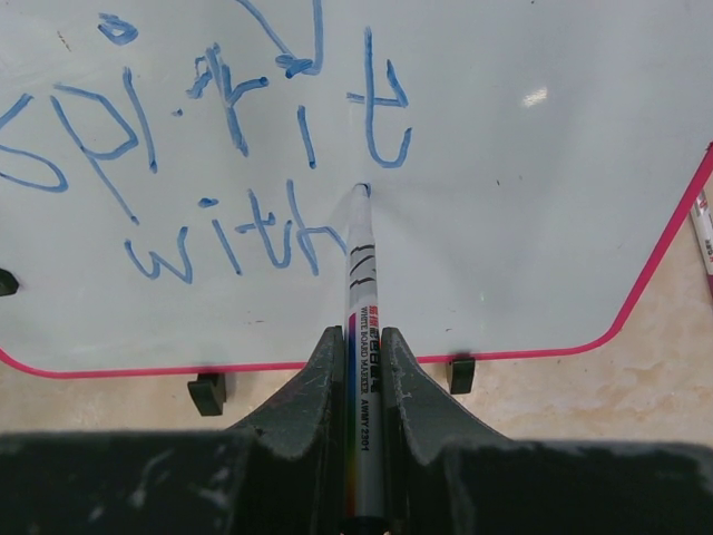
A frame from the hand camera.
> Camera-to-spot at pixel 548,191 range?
0.186 meters
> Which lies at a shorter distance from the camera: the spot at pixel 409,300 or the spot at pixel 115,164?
the spot at pixel 115,164
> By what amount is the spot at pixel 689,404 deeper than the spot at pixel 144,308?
0.061 meters
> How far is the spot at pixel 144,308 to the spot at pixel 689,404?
0.340 meters
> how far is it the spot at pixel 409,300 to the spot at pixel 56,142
0.158 meters
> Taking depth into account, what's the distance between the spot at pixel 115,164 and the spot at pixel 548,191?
0.164 meters
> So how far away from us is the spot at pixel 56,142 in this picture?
0.173 meters
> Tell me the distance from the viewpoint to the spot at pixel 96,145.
0.174 meters
